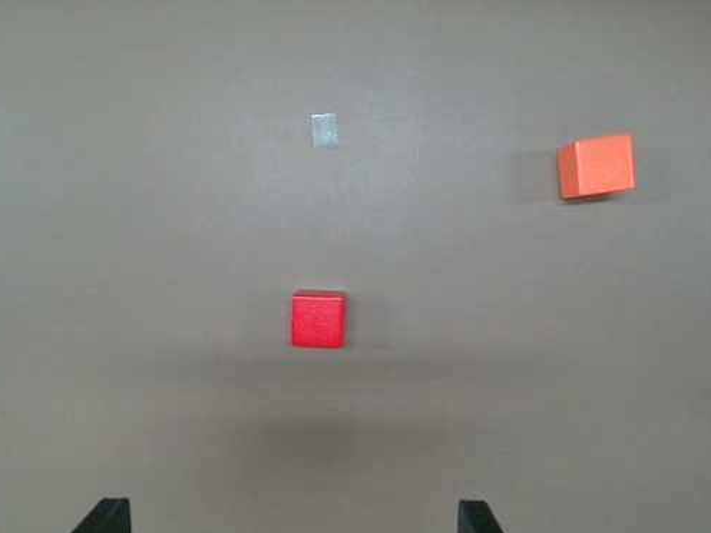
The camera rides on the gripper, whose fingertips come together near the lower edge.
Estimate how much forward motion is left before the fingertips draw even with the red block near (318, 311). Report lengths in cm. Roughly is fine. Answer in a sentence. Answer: The along-axis distance from the fingertips to the red block near (318, 311) works out to 36 cm.
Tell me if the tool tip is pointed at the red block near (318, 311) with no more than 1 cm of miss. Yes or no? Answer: No.
